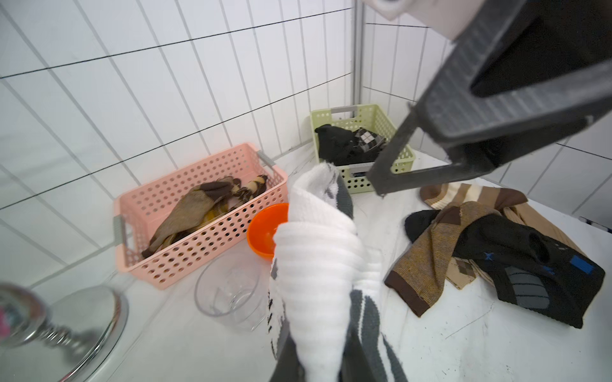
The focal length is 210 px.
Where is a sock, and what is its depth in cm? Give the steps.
Pixel: (417, 275)
Edge pixels: (404, 299), (473, 201)
Apparent span = √((473 − 404)² + (299 − 201)²) = 120 px
Physical span ≈ 20.2 cm
Depth = focal length × physical span ÷ apparent span = 210 × 20.2 ÷ 120 = 35.4 cm
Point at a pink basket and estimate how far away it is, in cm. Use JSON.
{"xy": [143, 206], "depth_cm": 46.7}
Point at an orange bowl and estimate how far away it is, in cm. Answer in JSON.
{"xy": [264, 224], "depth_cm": 40.6}
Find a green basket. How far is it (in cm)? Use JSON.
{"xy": [373, 120], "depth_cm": 66.3}
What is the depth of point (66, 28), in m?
0.32
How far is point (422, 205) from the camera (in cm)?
45.3
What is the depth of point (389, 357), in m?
0.06
